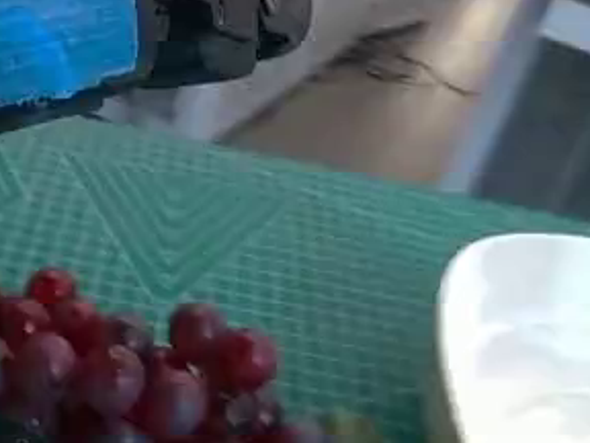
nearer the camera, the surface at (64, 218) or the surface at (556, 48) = surface at (64, 218)
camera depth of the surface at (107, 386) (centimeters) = 20.0
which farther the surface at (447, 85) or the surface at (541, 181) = surface at (447, 85)
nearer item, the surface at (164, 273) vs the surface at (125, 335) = surface at (125, 335)
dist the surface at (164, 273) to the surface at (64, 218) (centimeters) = 5.5
